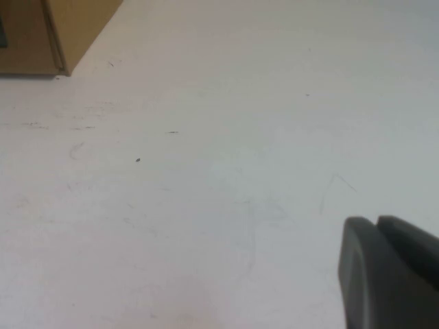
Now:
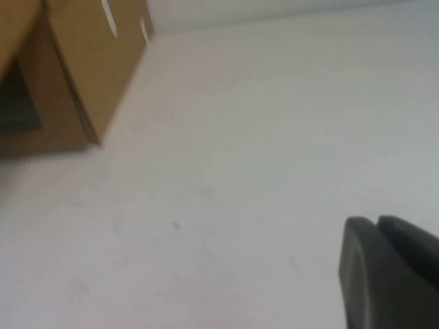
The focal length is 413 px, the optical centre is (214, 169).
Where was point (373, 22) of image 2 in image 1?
out of view
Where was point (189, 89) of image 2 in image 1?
[170, 31]
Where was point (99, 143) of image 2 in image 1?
[67, 72]
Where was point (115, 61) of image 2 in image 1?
out of view
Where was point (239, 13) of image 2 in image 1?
out of view
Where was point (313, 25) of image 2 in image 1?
out of view
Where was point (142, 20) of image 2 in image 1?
out of view
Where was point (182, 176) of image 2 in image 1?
[152, 116]
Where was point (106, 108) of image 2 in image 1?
[80, 37]
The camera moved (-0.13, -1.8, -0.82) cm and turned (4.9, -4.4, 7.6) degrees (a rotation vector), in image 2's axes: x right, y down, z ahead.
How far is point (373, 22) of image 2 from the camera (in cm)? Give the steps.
Match in image 1: out of view, so can't triangulate
Depth ≈ 67.6 cm
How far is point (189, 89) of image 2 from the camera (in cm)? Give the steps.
Match in image 1: (170, 31)
Lens distortion: small
Without the rotation = (170, 31) rotated by (-4.9, 4.4, -7.6) degrees = (187, 75)
Shift in y = 75 - 89 = -14 px
Pixels from centre = 75 - 169 = -94 px
Depth = (focal length × move down - pixels from centre × move ahead) / shift = (413 × (-1.8) - (-94) × (-0.82)) / (-14) = (-743.4 - 77.08) / (-14) = -820.48 / (-14) = 58.6 cm
